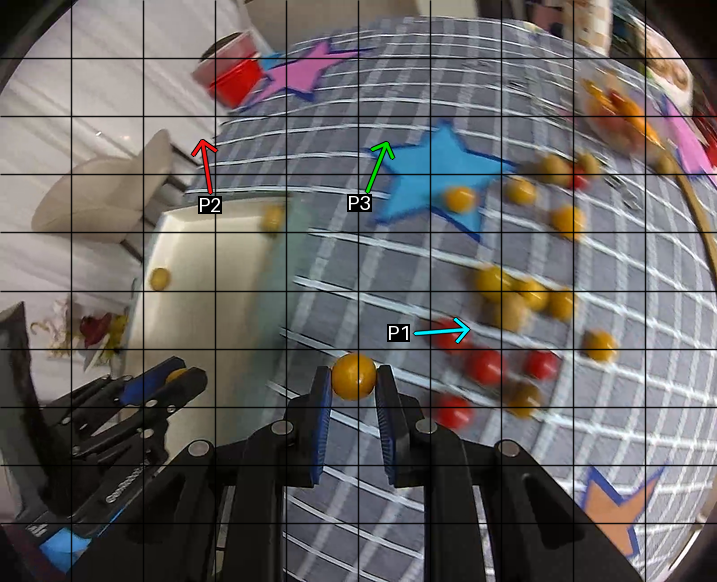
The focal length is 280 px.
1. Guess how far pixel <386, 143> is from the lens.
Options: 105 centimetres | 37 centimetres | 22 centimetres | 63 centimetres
22 centimetres
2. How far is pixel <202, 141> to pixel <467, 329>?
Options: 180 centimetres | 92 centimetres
180 centimetres
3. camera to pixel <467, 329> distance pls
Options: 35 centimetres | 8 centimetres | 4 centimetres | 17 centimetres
17 centimetres
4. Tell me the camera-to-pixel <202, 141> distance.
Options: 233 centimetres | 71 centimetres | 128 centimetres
128 centimetres
